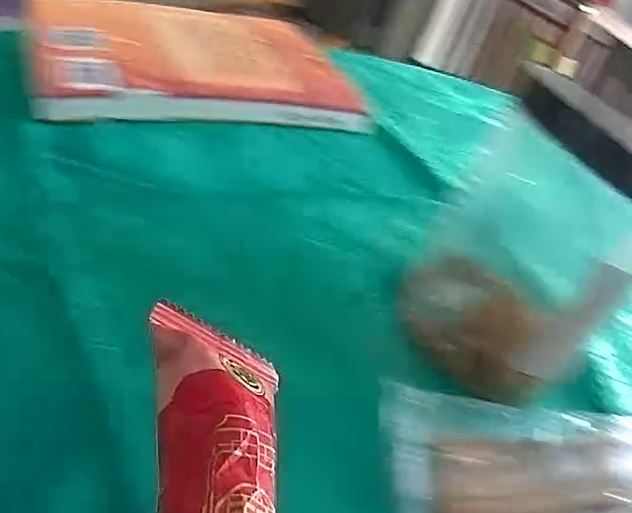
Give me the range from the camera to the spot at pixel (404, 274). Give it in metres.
0.263 metres
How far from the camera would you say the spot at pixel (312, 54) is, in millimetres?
400 millimetres
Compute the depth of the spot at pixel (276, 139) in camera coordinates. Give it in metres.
0.328 metres
